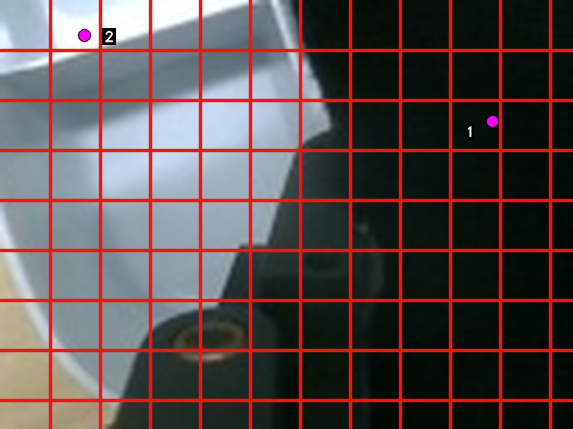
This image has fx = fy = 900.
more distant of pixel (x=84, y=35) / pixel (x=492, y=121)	pixel (x=84, y=35)
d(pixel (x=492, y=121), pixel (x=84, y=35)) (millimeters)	181
